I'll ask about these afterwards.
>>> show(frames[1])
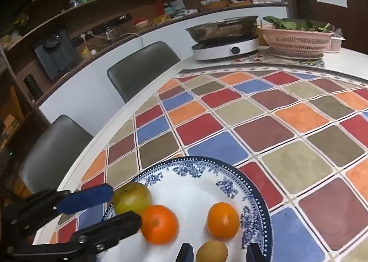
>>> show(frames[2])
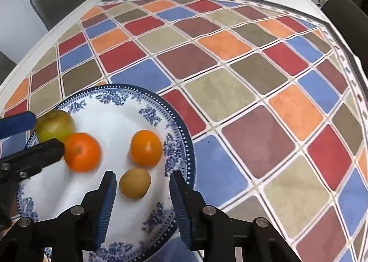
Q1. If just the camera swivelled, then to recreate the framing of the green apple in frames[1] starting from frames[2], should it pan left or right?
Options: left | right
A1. left

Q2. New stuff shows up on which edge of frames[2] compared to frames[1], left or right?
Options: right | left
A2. right

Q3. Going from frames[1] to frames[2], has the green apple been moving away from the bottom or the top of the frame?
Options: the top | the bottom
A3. the bottom

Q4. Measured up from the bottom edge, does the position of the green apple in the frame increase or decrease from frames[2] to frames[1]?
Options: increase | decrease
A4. decrease

